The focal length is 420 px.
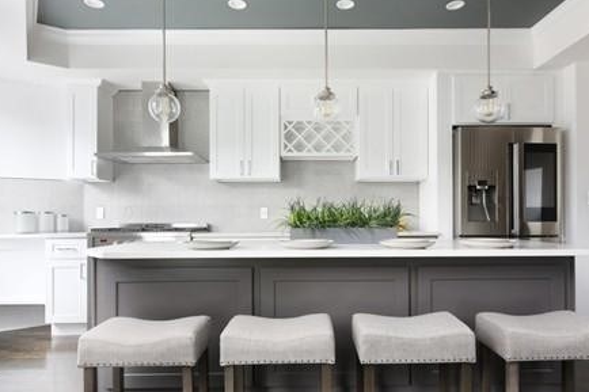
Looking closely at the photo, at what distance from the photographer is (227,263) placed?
2081 millimetres

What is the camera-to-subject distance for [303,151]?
4.29 metres

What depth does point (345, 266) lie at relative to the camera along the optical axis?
2.07 meters

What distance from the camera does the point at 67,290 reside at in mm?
3959

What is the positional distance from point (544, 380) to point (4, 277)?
4.59 meters

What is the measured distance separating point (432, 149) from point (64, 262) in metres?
3.62

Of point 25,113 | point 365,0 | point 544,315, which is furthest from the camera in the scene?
point 25,113

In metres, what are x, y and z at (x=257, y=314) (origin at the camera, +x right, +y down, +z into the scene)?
(-0.18, 0.59, 2.07)

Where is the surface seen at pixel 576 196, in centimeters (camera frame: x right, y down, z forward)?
(250, 0, 364)

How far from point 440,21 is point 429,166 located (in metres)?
1.29

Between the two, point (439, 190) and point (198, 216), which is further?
point (198, 216)

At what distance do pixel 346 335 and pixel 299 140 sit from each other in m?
2.56

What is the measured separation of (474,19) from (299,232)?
2702 mm

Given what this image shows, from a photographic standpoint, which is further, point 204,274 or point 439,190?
point 439,190

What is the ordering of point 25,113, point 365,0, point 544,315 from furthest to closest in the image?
point 25,113
point 365,0
point 544,315

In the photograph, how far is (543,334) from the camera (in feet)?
5.27

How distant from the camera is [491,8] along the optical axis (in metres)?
3.54

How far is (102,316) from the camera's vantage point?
2084 mm

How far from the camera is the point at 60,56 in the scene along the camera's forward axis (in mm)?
3952

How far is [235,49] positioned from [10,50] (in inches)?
73.4

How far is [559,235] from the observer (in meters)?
3.65

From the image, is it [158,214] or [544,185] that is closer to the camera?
[544,185]

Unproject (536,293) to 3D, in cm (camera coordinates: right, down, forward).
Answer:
(122, 49, 205)
